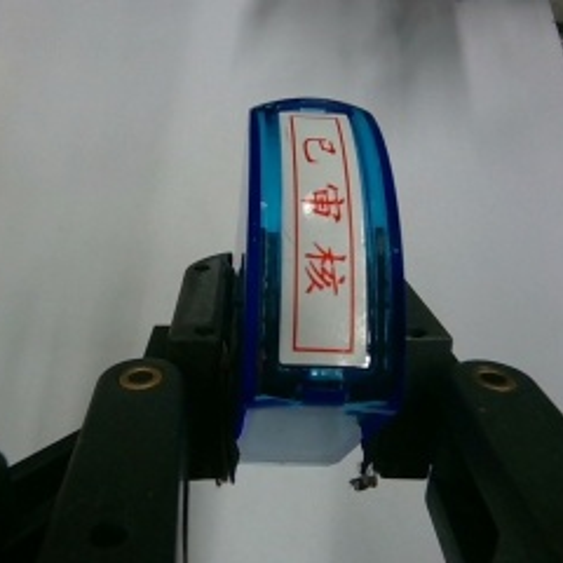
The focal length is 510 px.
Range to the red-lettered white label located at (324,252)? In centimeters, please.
It's roughly 7.3 centimeters from the lens.
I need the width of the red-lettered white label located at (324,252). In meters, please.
I'd estimate 0.012 meters.
